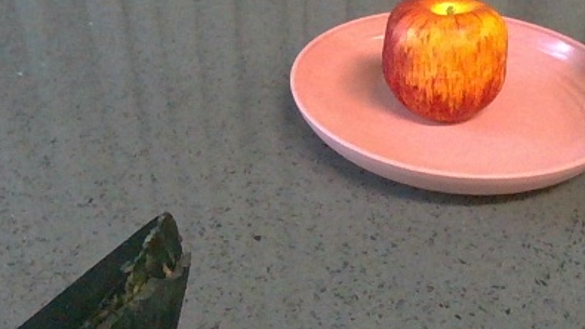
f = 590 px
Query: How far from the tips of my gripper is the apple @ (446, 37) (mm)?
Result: 213 mm
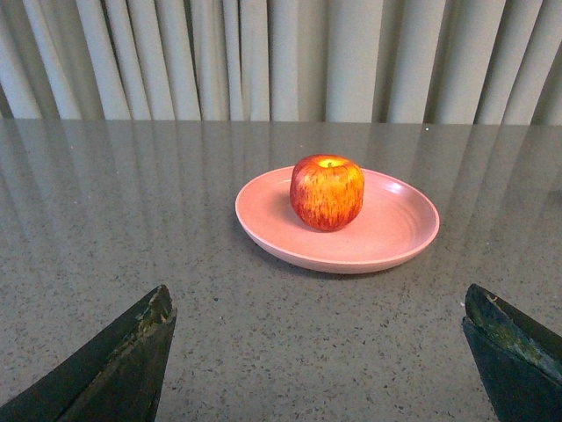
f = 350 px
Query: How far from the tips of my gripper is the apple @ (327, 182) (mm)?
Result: 212 mm
